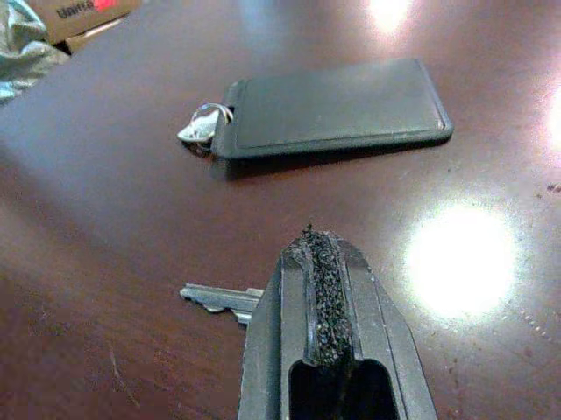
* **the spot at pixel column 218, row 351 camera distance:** 11.5 cm
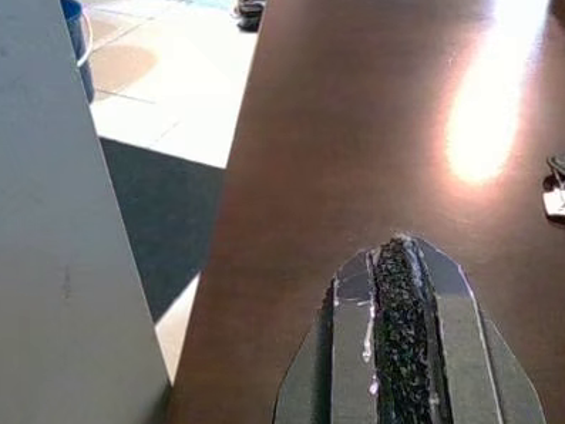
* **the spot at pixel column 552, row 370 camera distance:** 23.3 cm
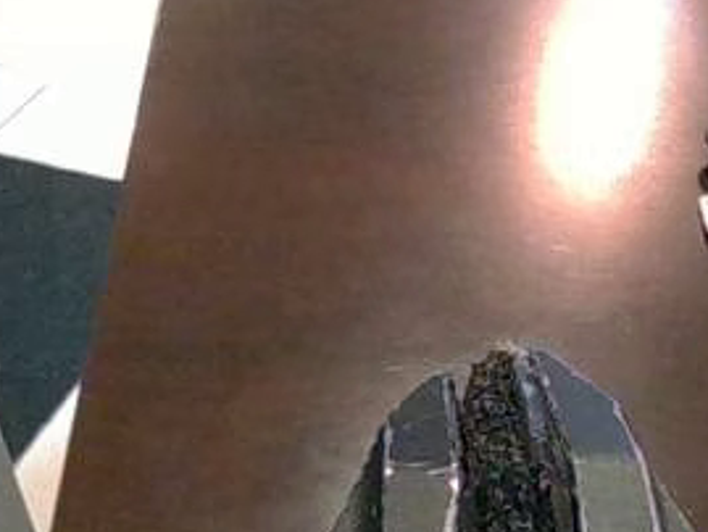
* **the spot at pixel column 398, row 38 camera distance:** 41.2 cm
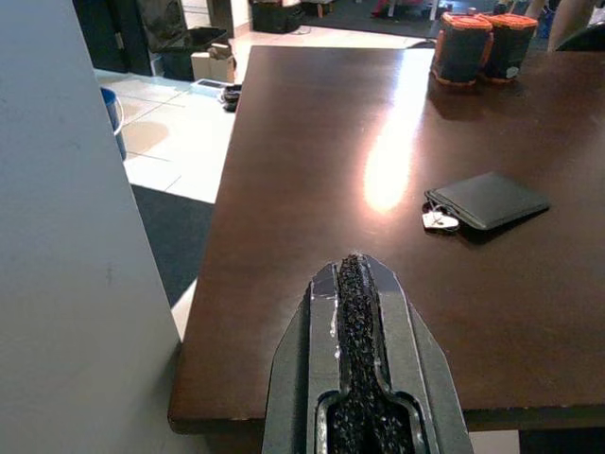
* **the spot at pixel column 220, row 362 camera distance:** 21.9 cm
